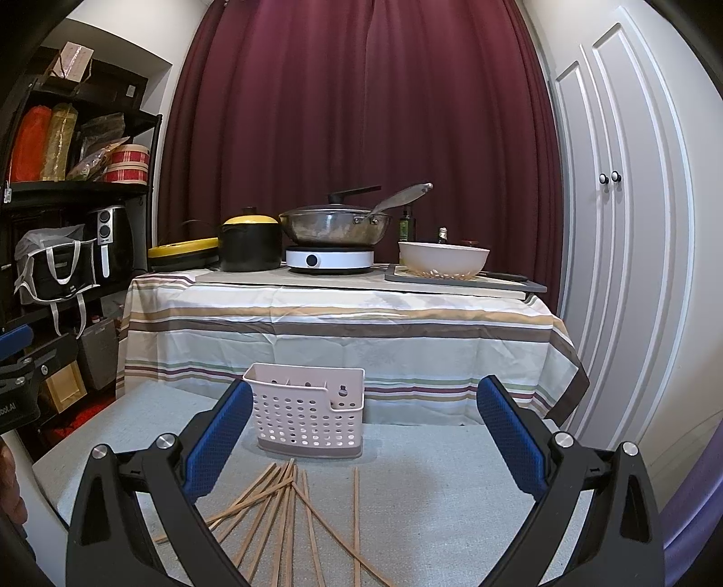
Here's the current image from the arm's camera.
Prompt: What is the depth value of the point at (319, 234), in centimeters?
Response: 66.8

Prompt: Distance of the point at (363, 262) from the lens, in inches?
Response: 28.9

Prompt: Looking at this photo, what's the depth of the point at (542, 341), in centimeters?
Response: 50.8

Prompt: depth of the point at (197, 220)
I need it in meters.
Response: 1.065

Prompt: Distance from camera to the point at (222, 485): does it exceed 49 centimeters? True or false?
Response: false

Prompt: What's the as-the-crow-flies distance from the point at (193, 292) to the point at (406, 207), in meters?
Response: 0.733

